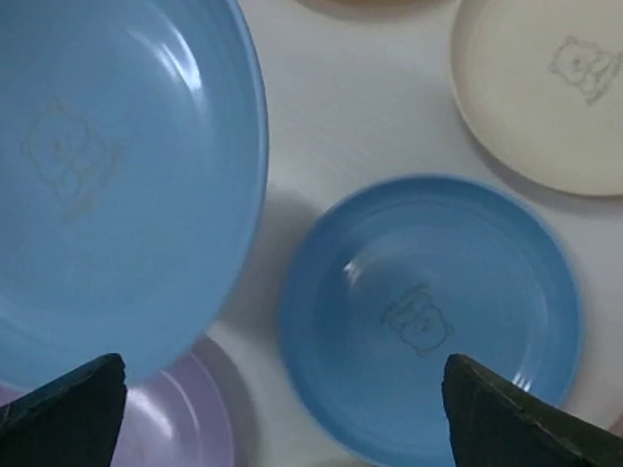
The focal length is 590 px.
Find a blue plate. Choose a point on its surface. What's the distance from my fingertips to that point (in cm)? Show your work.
Where the fingertips would meet: pixel (281, 366), depth ≈ 14.9 cm
Blue plate: pixel (426, 270), depth ≈ 41.0 cm
Ahead = object depth - fingertip depth = 41.0 - 14.9 = 26.1 cm
Right of the fingertips ≈ 9.1 cm
Down from the fingertips ≈ -3.5 cm
Distance = √(ahead² + right² + down²) = √(26.1² + 9.1² + (-3.5)²) = 27.9 cm
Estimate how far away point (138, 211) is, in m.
0.24
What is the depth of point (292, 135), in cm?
43.0
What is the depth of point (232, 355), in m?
0.42
